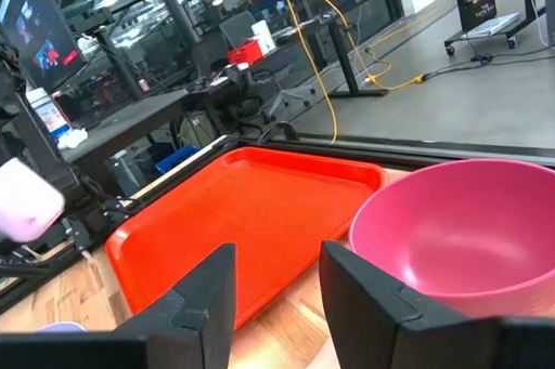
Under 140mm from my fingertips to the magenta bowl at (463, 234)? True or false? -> False
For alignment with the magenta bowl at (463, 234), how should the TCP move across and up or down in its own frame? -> 183mm to the right, then 85mm down
